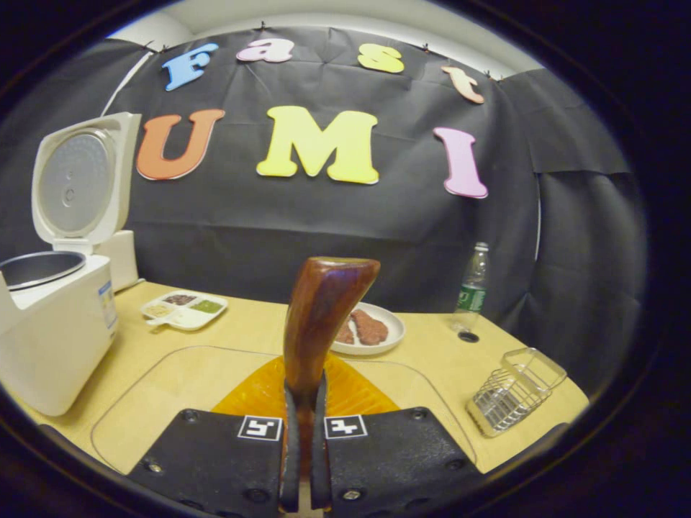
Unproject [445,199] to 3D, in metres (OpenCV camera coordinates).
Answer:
(0.336, -0.216, 0.683)

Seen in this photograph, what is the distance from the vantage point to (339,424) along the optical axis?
6.4 centimetres

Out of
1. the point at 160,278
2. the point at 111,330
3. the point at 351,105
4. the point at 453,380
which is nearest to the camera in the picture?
the point at 111,330

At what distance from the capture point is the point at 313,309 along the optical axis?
8.3 cm

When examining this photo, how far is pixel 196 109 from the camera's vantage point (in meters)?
0.487

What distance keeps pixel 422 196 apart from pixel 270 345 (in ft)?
2.056

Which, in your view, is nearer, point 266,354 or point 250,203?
point 266,354

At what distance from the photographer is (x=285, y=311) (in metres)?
0.500

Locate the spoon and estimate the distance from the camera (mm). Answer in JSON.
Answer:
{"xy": [321, 317], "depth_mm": 85}

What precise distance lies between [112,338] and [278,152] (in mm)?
664

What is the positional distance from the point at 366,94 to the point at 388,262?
0.678 meters

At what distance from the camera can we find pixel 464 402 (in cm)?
24.2

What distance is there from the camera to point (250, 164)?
586 millimetres

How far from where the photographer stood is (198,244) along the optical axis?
567 mm

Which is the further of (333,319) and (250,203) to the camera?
(250,203)

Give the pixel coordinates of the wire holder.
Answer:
(512, 392)

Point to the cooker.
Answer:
[49,324]

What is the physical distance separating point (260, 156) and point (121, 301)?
1.945ft

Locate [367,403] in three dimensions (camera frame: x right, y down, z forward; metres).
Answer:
(0.014, 0.073, 0.086)

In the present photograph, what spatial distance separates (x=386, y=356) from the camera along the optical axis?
0.373 metres
